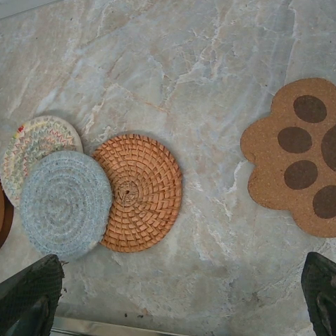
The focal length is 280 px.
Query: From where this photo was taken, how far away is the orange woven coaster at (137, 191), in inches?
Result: 9.7
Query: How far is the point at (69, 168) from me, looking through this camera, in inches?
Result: 10.5
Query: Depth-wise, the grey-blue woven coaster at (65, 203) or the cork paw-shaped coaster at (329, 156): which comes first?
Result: cork paw-shaped coaster
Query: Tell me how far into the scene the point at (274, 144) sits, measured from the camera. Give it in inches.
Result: 8.2
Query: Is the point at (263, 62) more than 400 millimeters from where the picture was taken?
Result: No
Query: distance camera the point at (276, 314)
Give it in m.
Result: 0.198
